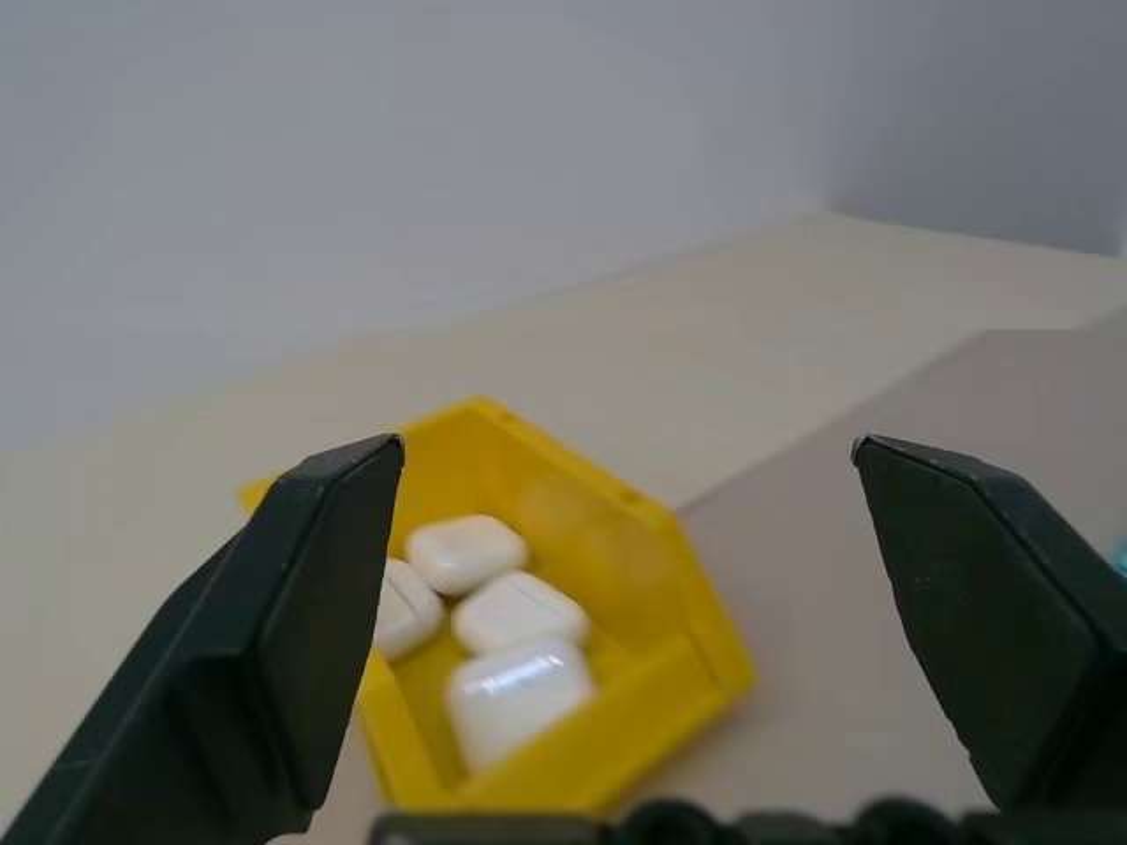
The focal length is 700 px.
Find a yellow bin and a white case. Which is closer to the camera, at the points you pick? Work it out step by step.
Yellow bin: pixel (671, 664), depth: about 21.3 cm
White case: pixel (515, 608), depth: about 26.4 cm
Depths: 21.3 < 26.4
Closer: yellow bin
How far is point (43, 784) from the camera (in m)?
0.053
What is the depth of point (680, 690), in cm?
21.0
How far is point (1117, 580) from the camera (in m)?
0.064
